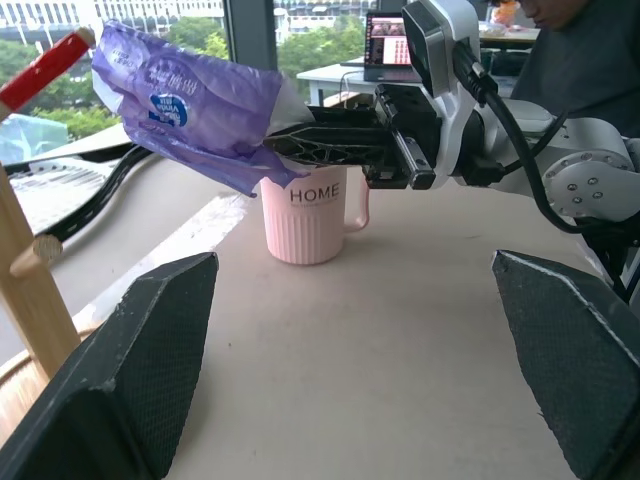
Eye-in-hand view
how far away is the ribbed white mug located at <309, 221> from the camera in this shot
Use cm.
The ribbed white mug located at <309, 221> sits about 33.3 cm away.
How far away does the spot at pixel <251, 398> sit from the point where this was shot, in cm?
The depth is 24.0 cm.
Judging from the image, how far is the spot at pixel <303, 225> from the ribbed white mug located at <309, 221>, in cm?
Approximately 0.6 cm.
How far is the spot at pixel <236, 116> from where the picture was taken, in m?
Estimated at 0.211 m.
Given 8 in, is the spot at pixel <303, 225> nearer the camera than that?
no
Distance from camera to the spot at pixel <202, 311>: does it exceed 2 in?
yes
